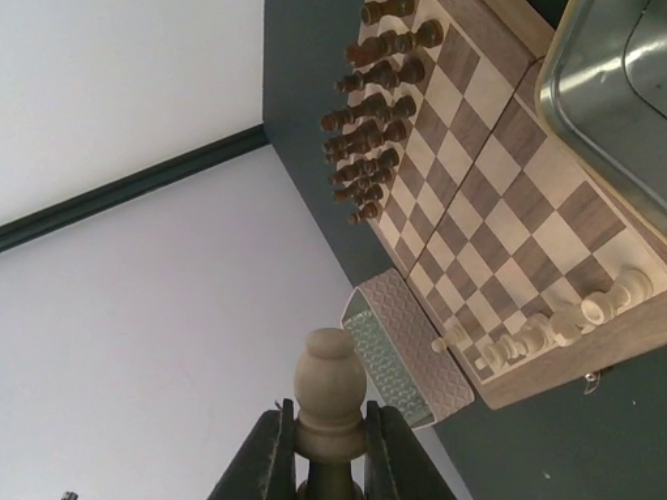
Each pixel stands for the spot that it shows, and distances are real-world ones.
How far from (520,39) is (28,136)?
634 millimetres

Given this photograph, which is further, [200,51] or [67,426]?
[67,426]

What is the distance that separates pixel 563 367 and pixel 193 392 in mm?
576

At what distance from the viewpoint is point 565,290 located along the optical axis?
303 mm

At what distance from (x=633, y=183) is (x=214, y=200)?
74.9 centimetres

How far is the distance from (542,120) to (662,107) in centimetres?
5.5

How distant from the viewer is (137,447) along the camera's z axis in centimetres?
72.8

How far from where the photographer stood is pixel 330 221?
29.08 inches

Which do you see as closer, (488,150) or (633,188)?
(633,188)

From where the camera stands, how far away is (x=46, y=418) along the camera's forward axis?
2.378 ft

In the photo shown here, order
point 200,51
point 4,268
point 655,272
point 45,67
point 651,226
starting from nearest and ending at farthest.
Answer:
point 651,226 < point 655,272 < point 45,67 < point 200,51 < point 4,268

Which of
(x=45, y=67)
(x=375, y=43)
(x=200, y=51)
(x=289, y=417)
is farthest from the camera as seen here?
(x=200, y=51)

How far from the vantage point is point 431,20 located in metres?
0.306

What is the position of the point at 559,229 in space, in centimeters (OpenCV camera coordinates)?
(12.4, -1.1, 28.6)

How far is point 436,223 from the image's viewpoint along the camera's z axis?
407 millimetres

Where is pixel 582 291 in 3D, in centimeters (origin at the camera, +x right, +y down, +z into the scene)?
(14.0, 2.4, 29.1)

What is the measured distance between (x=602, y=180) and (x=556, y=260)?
0.335ft

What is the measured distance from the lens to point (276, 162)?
3.007 feet

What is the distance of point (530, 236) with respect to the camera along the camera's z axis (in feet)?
1.018

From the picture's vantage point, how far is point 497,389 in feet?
1.426

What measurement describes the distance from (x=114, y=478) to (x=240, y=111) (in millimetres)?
594

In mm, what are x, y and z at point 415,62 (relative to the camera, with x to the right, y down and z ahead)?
(53, -122, 334)
